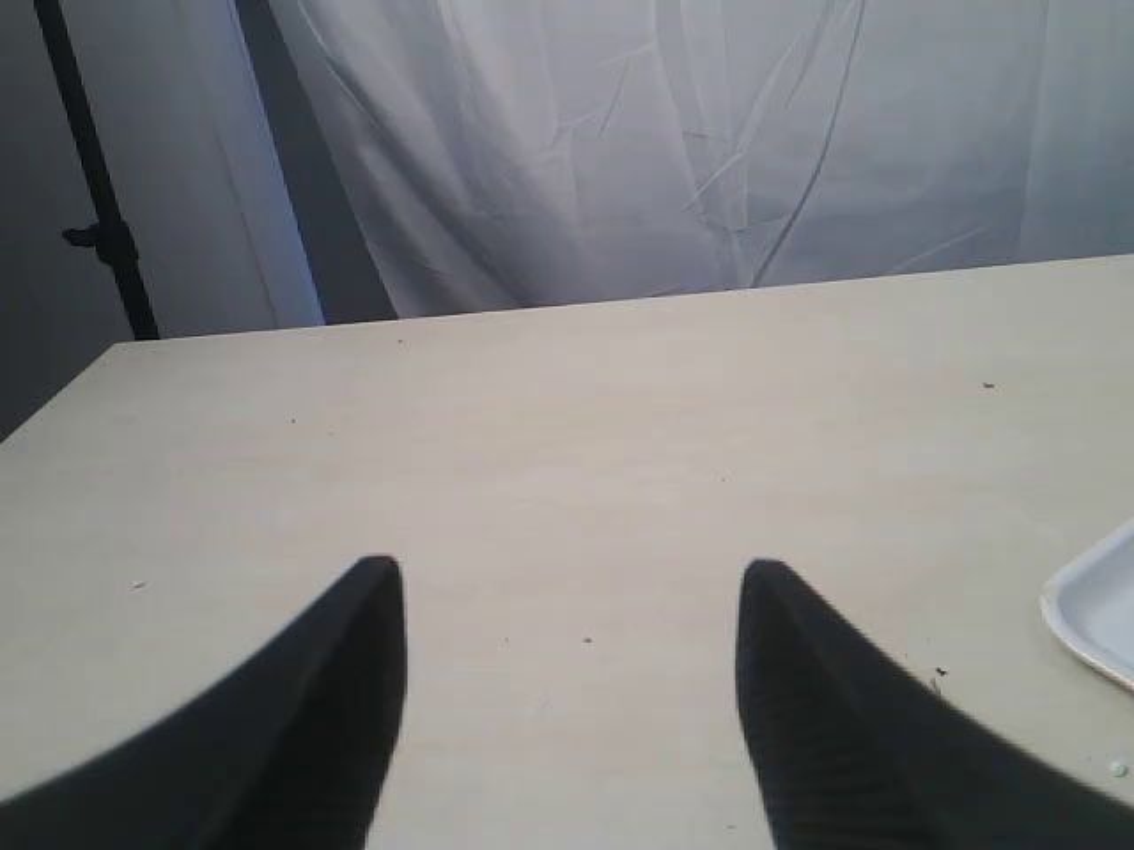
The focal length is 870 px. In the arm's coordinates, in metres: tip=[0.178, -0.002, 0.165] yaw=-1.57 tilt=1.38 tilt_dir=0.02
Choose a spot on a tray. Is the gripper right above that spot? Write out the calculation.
Tray: at (1099, 611)
Where the gripper would land: below the picture
Offset right in the picture ~ 0.196 m
Offset up in the picture ~ 0.170 m
Picture right, in the arm's axes = (cos(yaw), sin(yaw)) = (cos(-1.57), sin(-1.57)) = (0.001, -1.000)
Picture up, in the arm's axes = (-sin(yaw), cos(yaw)) = (1.000, 0.001)
Move = offset right * picture right + offset up * picture up = 0.196 * (0.001, -1.000) + 0.170 * (1.000, 0.001) = (0.170, -0.196) m
Target = tip + move = (0.178, -0.002) + (0.170, -0.196) = (0.348, -0.198) m
Distance to move = sqrt(0.170**2 + (-0.196)**2) = 0.259 m
Lined up (within 0.02 m)? 0.259 >= 0.02, so no
